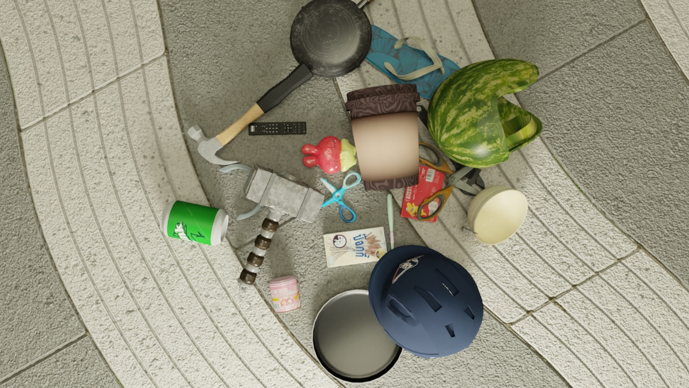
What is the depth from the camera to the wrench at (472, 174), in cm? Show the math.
Edge pixels: (417, 106), (484, 187)
Actual size across the view ≈ 26.1 cm
Size in the image = sqrt((484 - 417)^2 + (187 - 106)^2) = 105 px
Focal length ≈ 490 px
Depth = focal length * actual size / size in the image = 490 * 26.1 / 105 = 121.8 cm
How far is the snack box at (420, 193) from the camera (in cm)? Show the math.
Edge pixels: (430, 167), (414, 219)
Actual size across the view ≈ 13.5 cm
Size in the image = sqrt((430 - 414)^2 + (219 - 167)^2) = 54 px
Depth = focal length * actual size / size in the image = 490 * 13.5 / 54 = 122.5 cm
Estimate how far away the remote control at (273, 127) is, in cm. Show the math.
Edge pixels: (248, 129), (306, 128)
Actual size across the view ≈ 14.2 cm
Size in the image = sqrt((306 - 248)^2 + (129 - 128)^2) = 58 px
Depth = focal length * actual size / size in the image = 490 * 14.2 / 58 = 120.0 cm
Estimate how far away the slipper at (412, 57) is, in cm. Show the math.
Edge pixels: (371, 28), (460, 68)
Actual size across the view ≈ 23.6 cm
Size in the image = sqrt((460 - 371)^2 + (68 - 28)^2) = 98 px
Depth = focal length * actual size / size in the image = 490 * 23.6 / 98 = 118.0 cm
